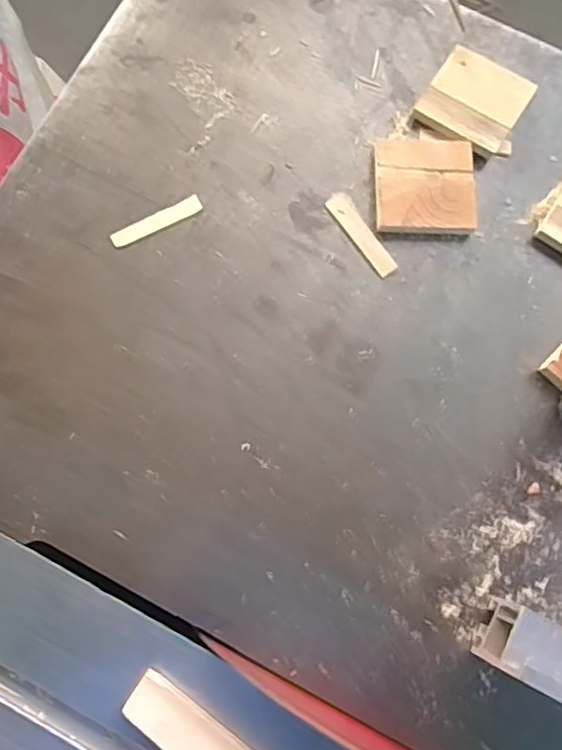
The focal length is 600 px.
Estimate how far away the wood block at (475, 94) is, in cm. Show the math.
Opposite edges: (415, 101), (510, 152)
True size: about 10.5 cm
Apparent size = sqrt((510 - 415)^2 + (152 - 101)^2) = 108 px
Depth = focal length * true size / apparent size = 600 * 10.5 / 108 = 58.3 cm
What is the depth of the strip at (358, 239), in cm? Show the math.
Opposite edges: (331, 195), (392, 274)
True size: about 9.2 cm
Apparent size = sqrt((392 - 331)^2 + (274 - 195)^2) = 100 px
Depth = focal length * true size / apparent size = 600 * 9.2 / 100 = 55.2 cm
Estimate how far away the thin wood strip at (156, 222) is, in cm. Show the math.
Opposite edges: (111, 243), (201, 201)
True size: about 9.2 cm
Apparent size = sqrt((201 - 111)^2 + (243 - 201)^2) = 99 px
Depth = focal length * true size / apparent size = 600 * 9.2 / 99 = 55.8 cm
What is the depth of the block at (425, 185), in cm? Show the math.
Opposite edges: (373, 185), (475, 185)
True size: about 9.6 cm
Apparent size = 475 - 373 = 102 px
Depth = focal length * true size / apparent size = 600 * 9.6 / 102 = 56.5 cm
